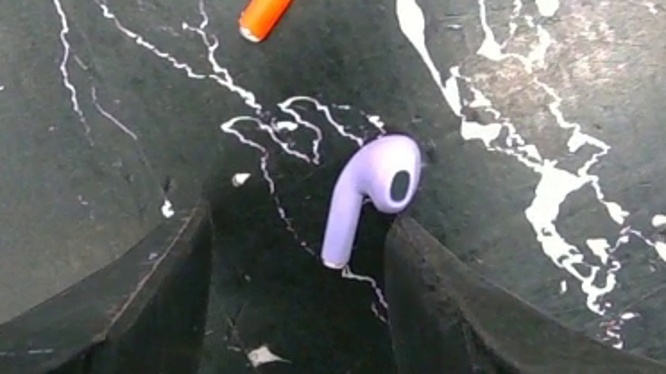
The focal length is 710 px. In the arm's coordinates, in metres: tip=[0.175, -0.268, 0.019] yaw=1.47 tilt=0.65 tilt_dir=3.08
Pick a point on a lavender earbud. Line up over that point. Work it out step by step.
Lavender earbud: at (382, 172)
Where the gripper would land: (296, 220)
Gap right in the image ≈ 0.019 m
Gap up in the image ≈ 0.013 m
Image right, in the arm's axes = (cos(yaw), sin(yaw)) = (cos(1.47), sin(1.47)) = (0.101, 0.995)
Image up, in the arm's axes = (-sin(yaw), cos(yaw)) = (-0.995, 0.101)
Move = gap right * image right + gap up * image up = 0.019 * (0.101, 0.995) + 0.013 * (-0.995, 0.101) = (-0.011, 0.020) m
Goal = tip + move = (0.175, -0.268) + (-0.011, 0.020) = (0.164, -0.248) m
Length of the move = sqrt((-0.011)^2 + 0.020^2) = 0.023 m
Lined up already (within 0.02 m)? 0.023 >= 0.02, so no
